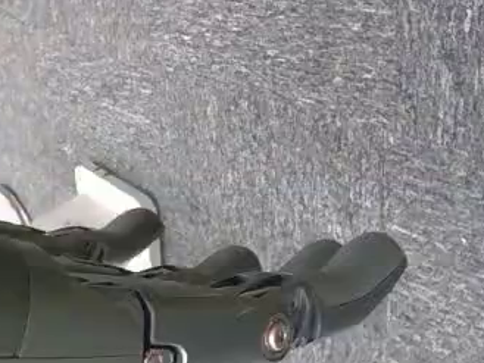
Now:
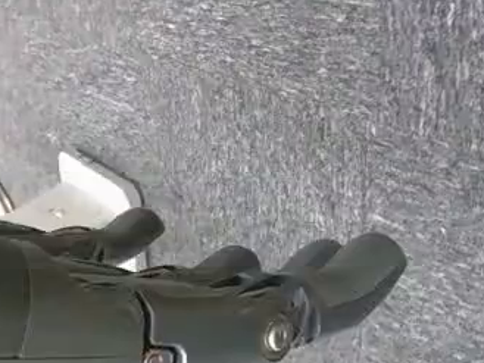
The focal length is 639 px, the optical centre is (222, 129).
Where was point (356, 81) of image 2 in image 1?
[373, 90]
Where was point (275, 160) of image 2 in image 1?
[292, 171]
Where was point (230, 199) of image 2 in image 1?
[246, 210]
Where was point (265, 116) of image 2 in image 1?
[281, 127]
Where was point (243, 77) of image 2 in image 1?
[258, 87]
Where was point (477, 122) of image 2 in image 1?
out of view
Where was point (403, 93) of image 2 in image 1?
[421, 101]
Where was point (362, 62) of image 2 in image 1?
[378, 70]
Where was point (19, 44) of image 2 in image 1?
[35, 58]
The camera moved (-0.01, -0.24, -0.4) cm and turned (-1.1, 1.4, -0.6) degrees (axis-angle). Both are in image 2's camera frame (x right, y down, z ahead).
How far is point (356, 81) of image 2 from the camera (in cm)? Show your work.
In image 1: (373, 90)
Lens distortion: small
Corrected for the turn = (373, 90) rotated by (1.1, -1.4, 0.6) degrees = (357, 79)
Disparity in y = 79 - 81 = -2 px, too small to triangulate
Depth by eye ~ 76.4 cm
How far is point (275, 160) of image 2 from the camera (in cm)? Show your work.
In image 1: (292, 171)
Lens distortion: small
Corrected for the turn = (292, 171) rotated by (1.1, -1.4, 0.6) degrees = (276, 159)
Disparity in x = 276 - 275 = 1 px, too small to triangulate
Depth by eye ~ 92.0 cm
